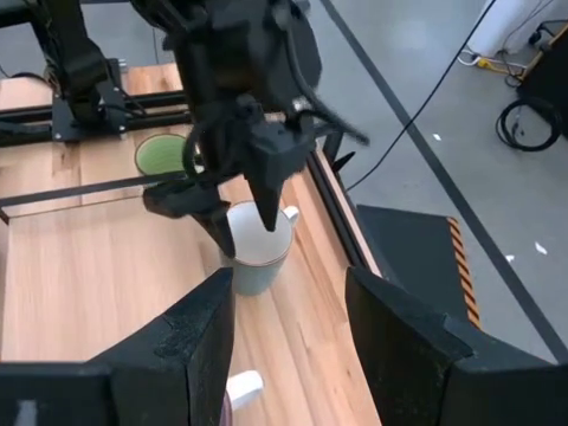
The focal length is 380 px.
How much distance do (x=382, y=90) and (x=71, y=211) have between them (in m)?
2.299

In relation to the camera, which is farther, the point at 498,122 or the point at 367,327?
the point at 498,122

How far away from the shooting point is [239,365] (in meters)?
0.494

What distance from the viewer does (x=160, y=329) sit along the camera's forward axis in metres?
0.066

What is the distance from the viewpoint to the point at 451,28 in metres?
2.979

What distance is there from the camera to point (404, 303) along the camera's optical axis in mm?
81

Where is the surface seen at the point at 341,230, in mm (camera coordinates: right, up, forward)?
(92, -28, 630)

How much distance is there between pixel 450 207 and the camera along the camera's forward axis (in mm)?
1907

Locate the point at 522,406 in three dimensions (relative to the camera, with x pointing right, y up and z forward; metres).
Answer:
(0.028, -0.023, 0.046)

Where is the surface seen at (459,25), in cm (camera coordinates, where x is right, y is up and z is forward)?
(135.1, 144.9, 303.1)

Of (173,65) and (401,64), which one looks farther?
(401,64)

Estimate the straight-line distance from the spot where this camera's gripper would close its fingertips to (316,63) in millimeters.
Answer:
225

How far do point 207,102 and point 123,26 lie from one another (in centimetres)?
245.6

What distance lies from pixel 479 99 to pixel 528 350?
61.86 inches

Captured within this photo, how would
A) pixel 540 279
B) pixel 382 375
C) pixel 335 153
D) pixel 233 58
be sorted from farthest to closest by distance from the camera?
pixel 540 279 → pixel 335 153 → pixel 233 58 → pixel 382 375

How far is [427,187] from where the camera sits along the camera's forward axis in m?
1.964

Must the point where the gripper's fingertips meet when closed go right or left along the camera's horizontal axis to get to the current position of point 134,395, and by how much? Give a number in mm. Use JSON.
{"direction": "left", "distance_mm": 19}

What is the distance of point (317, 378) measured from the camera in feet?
1.648

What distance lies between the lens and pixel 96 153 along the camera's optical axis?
2.124ft

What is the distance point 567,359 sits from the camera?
1.560 meters

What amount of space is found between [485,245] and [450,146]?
25.11 inches

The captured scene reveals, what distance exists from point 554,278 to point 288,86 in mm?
1947

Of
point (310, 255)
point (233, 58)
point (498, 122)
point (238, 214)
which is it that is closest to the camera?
point (233, 58)

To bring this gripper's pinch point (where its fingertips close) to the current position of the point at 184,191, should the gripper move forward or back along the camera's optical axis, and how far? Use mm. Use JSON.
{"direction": "forward", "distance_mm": 211}

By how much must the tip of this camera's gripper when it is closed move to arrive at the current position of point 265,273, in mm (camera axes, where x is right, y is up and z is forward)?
(-27, -58, 370)

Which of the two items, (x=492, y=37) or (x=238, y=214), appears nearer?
(x=238, y=214)

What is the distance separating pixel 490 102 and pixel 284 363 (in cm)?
251.7
